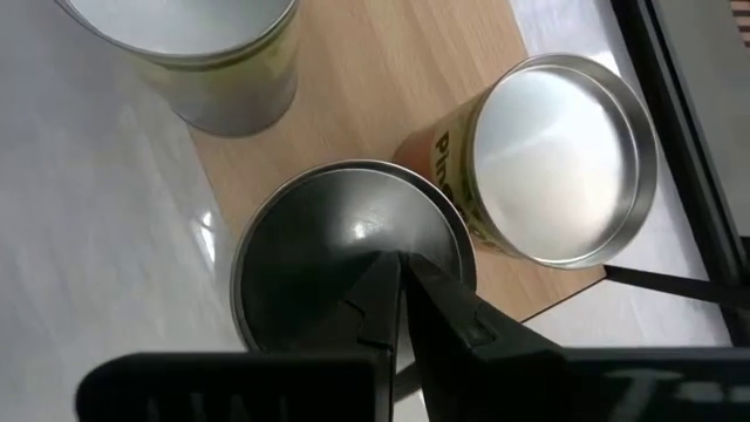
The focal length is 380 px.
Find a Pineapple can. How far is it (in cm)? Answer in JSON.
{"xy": [560, 158], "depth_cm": 12.2}
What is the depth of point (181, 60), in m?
0.102
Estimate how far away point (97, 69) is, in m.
0.218
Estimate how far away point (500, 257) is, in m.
0.221
